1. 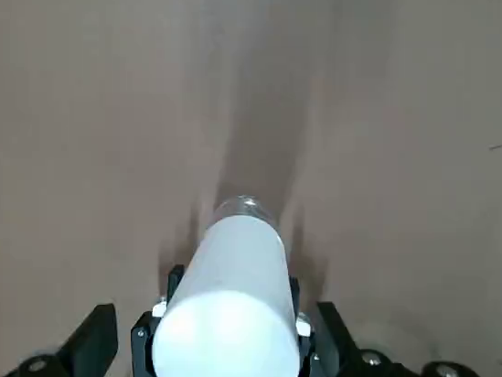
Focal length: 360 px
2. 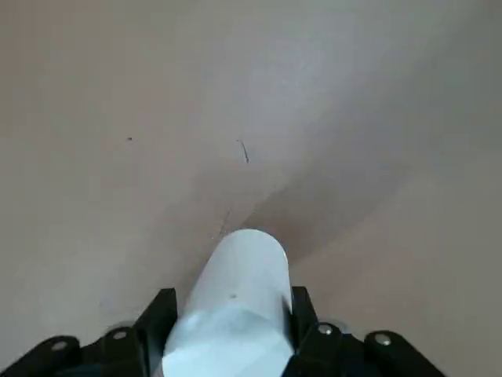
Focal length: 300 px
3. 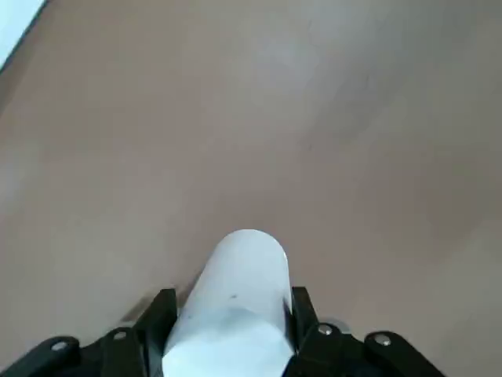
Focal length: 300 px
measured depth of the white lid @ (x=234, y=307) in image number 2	12 cm
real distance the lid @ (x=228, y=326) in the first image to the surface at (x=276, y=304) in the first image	2 cm
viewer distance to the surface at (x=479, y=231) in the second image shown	25 cm
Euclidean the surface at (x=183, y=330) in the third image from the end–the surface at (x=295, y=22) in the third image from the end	24 cm
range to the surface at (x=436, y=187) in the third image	46 cm
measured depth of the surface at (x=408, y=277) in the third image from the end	32 cm
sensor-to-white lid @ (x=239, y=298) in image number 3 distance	12 cm
